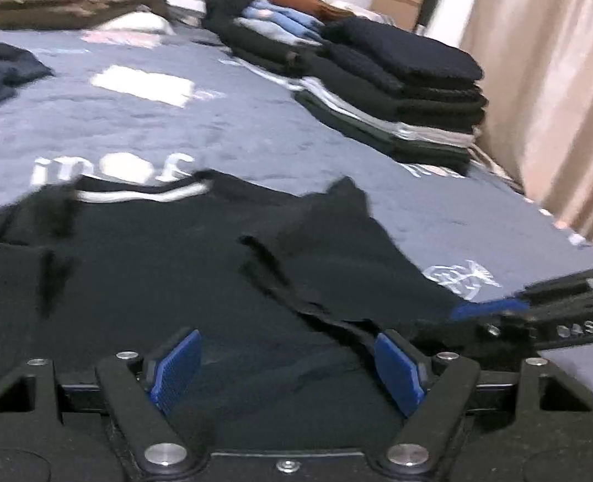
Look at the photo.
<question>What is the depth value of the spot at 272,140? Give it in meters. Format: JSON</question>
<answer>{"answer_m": 0.622}</answer>
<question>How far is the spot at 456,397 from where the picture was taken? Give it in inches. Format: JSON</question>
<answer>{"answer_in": 3.0}</answer>
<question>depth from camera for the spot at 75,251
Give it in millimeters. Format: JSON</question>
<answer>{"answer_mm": 287}</answer>
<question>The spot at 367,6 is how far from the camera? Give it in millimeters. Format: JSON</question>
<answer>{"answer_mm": 1913}</answer>
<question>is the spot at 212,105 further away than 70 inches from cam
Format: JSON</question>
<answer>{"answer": false}</answer>
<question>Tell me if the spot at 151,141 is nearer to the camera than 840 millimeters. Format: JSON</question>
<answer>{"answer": true}</answer>
